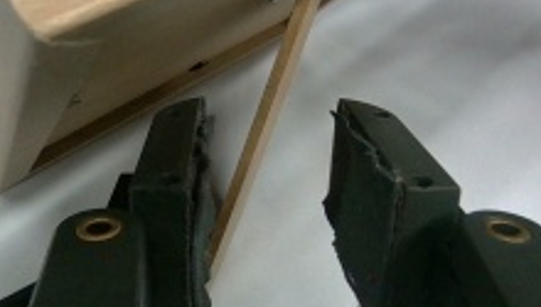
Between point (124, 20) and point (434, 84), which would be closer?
point (124, 20)

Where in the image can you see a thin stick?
(266,111)

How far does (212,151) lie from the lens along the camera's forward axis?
0.17 m

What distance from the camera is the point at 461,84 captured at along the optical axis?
211mm

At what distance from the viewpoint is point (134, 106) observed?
165mm

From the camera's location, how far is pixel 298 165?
17.4 centimetres

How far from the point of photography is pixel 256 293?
15.0 cm

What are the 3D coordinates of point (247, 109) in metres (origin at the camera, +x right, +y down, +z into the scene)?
(-0.008, -0.015, 0.180)

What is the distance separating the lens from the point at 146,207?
0.237 feet

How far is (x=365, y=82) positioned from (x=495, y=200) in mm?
59

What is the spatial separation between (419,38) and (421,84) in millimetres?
24

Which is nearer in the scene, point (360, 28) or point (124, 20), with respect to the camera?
point (124, 20)

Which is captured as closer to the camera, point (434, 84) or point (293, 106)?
point (293, 106)

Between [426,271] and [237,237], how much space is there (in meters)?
0.09

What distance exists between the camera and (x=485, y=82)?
0.703 ft

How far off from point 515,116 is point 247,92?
10.3 centimetres

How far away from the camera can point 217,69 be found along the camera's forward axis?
186mm

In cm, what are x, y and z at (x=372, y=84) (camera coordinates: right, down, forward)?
(3.7, -2.6, 20.0)
